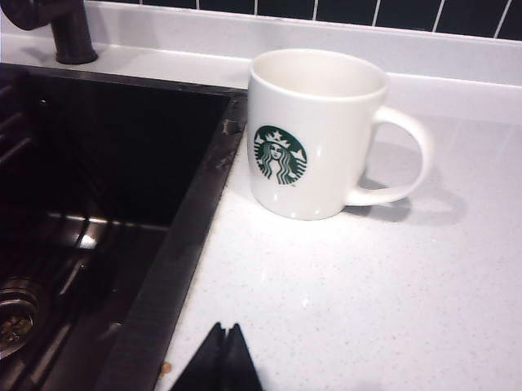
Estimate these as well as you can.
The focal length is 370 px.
Prompt: If the camera's axes are x right, y forward, z up, what are the coordinates of the faucet relative to the camera, in centimeters?
Response: (-22.9, 42.8, 20.5)

Prompt: What is the position of the mug expressed in the camera frame? Axes: x right, y forward, z up. Answer in centimeters.
Response: (2.7, 19.9, 4.6)

